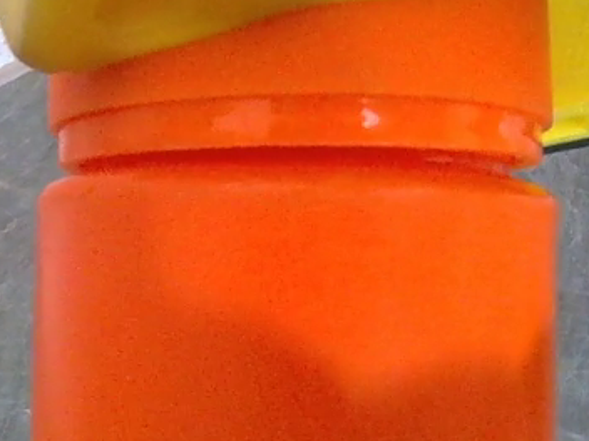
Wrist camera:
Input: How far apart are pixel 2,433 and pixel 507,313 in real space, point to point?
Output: approx. 0.318 m
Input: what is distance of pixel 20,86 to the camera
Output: approx. 0.540 m
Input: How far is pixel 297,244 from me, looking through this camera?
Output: approx. 0.053 m
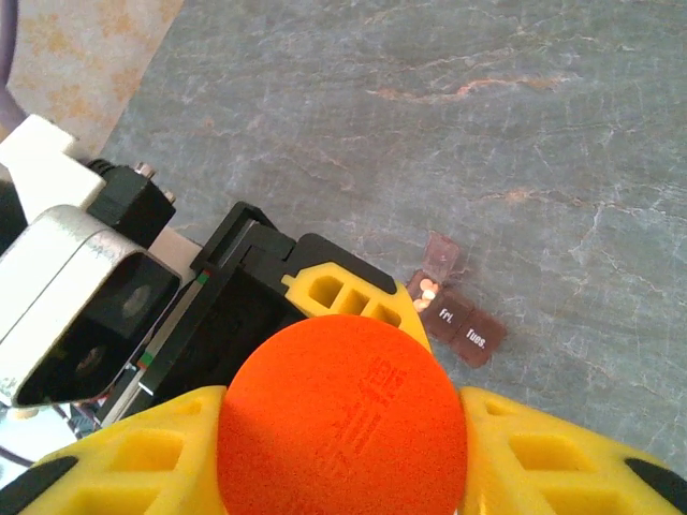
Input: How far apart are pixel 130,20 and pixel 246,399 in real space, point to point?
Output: approx. 0.725 m
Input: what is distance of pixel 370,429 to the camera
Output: approx. 0.075 m
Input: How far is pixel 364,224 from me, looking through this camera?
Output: approx. 0.402 m
